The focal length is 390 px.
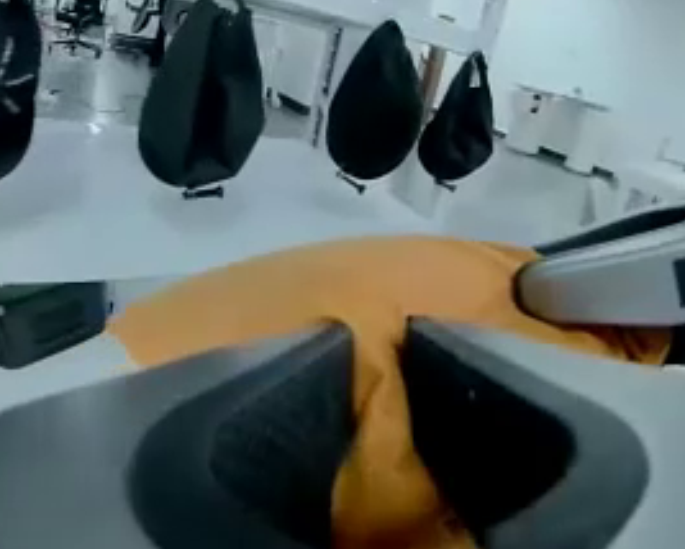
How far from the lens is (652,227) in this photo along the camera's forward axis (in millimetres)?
166

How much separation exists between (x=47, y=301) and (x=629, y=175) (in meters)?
1.944

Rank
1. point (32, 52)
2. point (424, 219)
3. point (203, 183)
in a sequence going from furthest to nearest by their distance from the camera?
1. point (424, 219)
2. point (203, 183)
3. point (32, 52)

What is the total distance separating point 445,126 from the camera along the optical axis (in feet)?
2.172

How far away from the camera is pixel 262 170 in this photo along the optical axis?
0.866 metres

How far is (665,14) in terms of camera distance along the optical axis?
2.482 m

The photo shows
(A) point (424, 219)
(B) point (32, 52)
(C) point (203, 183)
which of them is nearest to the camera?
(B) point (32, 52)

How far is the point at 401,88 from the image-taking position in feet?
1.539

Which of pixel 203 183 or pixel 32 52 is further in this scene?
pixel 203 183

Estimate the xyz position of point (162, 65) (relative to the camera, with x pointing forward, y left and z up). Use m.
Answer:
(0.357, 0.201, 0.212)

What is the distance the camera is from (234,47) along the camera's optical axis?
37.7 cm

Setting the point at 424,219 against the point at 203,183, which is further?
the point at 424,219

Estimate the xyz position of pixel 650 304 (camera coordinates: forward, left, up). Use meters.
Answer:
(0.114, -0.102, -0.017)

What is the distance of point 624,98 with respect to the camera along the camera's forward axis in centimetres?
310.4

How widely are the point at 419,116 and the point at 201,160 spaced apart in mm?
308

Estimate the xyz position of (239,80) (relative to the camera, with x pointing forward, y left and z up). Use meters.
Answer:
(0.398, 0.123, 0.214)

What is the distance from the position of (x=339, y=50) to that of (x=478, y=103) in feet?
1.988

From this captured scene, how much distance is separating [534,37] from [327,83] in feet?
12.570

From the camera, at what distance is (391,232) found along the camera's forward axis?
0.757 metres

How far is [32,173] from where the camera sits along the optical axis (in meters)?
0.557

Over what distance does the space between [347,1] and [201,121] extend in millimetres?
269

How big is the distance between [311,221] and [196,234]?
0.720ft
